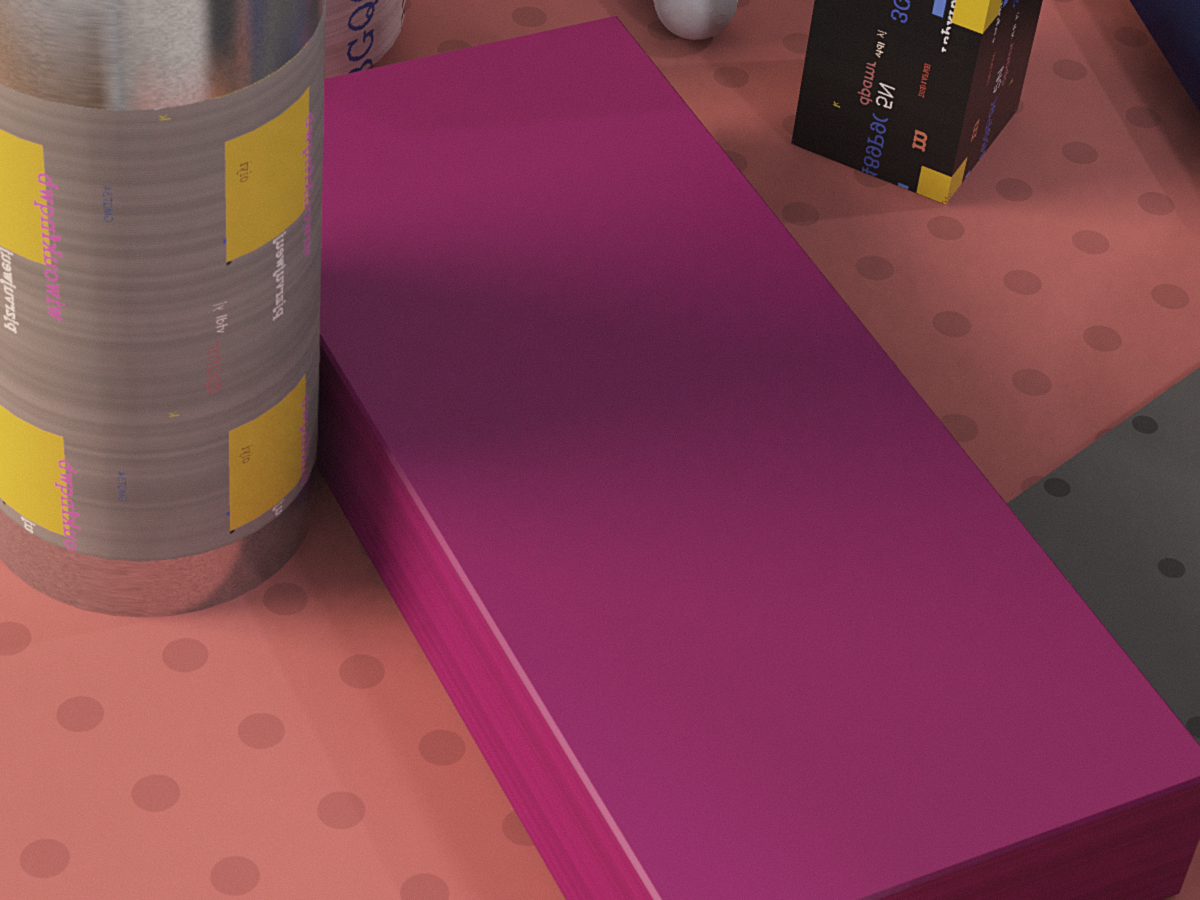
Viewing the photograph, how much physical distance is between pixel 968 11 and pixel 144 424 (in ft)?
0.681

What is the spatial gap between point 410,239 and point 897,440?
104 mm

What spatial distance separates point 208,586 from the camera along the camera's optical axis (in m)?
0.508

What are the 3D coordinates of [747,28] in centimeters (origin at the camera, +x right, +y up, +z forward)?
(3.5, 10.0, 66.0)

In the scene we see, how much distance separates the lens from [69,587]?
1.662ft

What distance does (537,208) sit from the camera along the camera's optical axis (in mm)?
550

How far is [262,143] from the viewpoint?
0.447m

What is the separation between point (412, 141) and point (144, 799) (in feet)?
0.504

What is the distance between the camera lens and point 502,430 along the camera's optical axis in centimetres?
50.4

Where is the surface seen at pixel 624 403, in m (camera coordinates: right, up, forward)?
(0.004, 0.009, 0.512)

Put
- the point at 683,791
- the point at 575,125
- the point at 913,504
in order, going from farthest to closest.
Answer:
1. the point at 575,125
2. the point at 913,504
3. the point at 683,791

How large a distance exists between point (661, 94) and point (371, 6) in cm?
7.6

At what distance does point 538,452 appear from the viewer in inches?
19.70

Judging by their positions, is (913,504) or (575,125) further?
(575,125)

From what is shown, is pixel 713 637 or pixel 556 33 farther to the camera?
pixel 556 33

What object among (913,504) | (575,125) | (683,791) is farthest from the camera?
(575,125)

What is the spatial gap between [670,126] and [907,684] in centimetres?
15.4

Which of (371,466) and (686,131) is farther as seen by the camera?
(686,131)

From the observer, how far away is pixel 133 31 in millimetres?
420

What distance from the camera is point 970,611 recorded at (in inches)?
18.93

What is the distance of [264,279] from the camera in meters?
0.467

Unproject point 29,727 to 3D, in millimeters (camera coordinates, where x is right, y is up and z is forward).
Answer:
(-100, -49, 489)

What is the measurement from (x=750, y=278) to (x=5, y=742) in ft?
0.547
